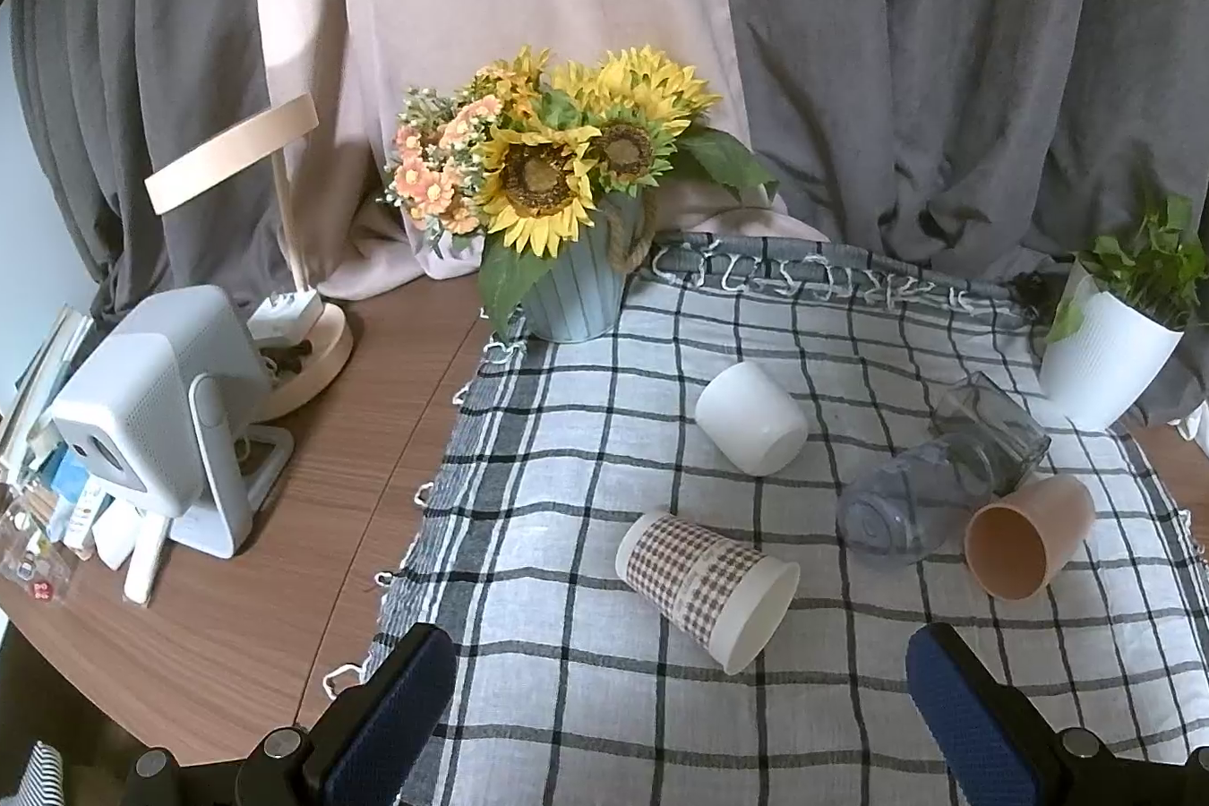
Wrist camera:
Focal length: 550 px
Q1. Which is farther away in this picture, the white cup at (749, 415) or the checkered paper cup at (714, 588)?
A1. The white cup.

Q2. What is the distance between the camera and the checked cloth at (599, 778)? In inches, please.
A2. 10.6 in.

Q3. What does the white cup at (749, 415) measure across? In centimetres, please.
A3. 8.2 cm.

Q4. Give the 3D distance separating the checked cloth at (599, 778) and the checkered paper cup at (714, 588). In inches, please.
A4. 5.0 in.

